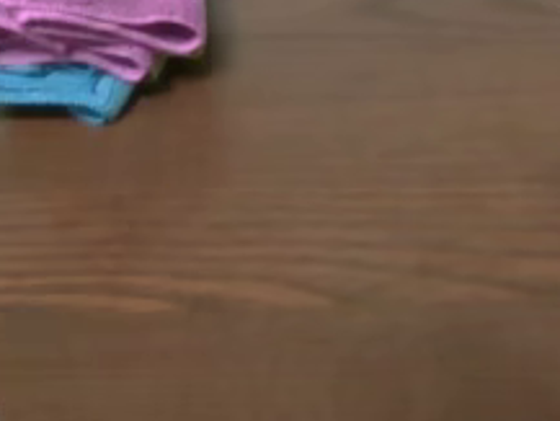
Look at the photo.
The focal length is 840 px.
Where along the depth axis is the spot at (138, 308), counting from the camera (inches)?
Maybe 13.9in.
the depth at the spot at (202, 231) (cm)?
It's about 38.3cm away.
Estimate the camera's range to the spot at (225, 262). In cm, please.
It's 36.4cm away.
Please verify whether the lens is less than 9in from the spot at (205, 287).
No
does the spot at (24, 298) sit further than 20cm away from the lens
Yes
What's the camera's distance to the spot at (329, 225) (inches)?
About 14.6in from the camera.
